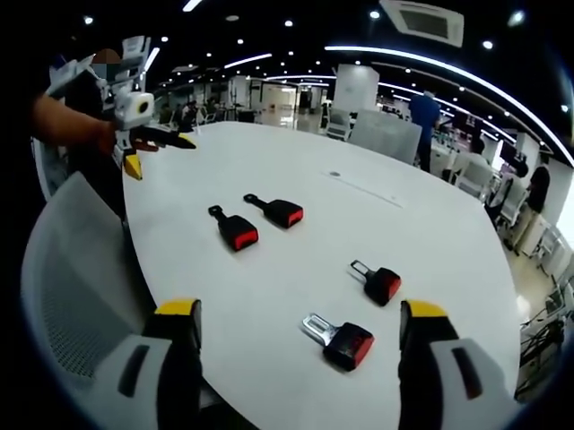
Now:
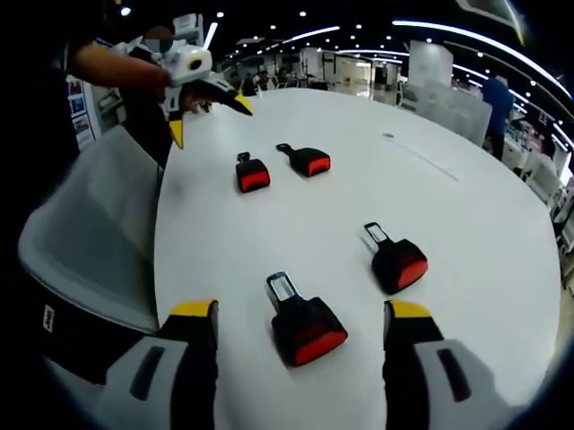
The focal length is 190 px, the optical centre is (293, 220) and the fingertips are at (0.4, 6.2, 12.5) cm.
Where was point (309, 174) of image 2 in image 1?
[288, 225]
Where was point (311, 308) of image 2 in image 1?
[347, 330]
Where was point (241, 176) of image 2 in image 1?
[233, 236]
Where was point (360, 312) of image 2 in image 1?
[370, 323]
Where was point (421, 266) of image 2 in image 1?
[397, 283]
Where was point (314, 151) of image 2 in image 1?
[286, 204]
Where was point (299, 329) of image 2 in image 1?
[346, 346]
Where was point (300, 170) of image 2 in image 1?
[278, 222]
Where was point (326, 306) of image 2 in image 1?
[355, 325]
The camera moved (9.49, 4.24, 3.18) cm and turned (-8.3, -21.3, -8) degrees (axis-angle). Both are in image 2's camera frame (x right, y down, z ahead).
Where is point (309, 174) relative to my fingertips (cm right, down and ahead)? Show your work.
Same point in image 1: (288, 225)
Lens distortion: small
Corrected for the turn = (288, 225) rotated by (8.3, 21.3, 8) degrees = (363, 201)
Disparity in x = 363 - 309 = 54 px
Pixels from centre = 363 - 293 = 70 px
Depth = (focal length × move right - pixels from centre × move ahead) / disparity = (190 × 9.49 - 70 × 3.18) / 54 = (1803.1 - 222.6) / 54 = 1580.5 / 54 = 29.3 cm
Right of the camera ≈ 2.6 cm
Down from the camera ≈ -7.3 cm
From the fingertips = (right, down, depth) - fingertips = (2.6, -7.3, 29.3) - (0.4, 6.2, 12.5) = (2.2, -13.5, 16.8) cm
Would the fingertips close on that exact spot? no
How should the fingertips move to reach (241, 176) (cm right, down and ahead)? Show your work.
Same point in image 1: (233, 236)
Lens distortion: small
Corrected for the turn = (233, 236) rotated by (8.3, 21.3, 8) degrees = (306, 205)
Disparity in x = 306 - 241 = 65 px
Pixels from centre = 306 - 293 = 13 px
Depth = (focal length × move right - pixels from centre × move ahead) / disparity = (190 × 9.49 - 13 × 3.18) / 65 = (1803.1 - 41.34) / 65 = 1761.76 / 65 = 27.1 cm
Right of the camera ≈ -7.8 cm
Down from the camera ≈ -6.6 cm
From the fingertips = (right, down, depth) - fingertips = (-7.8, -6.6, 27.1) - (0.4, 6.2, 12.5) = (-8.2, -12.8, 14.6) cm
Would the fingertips close on that exact spot? no
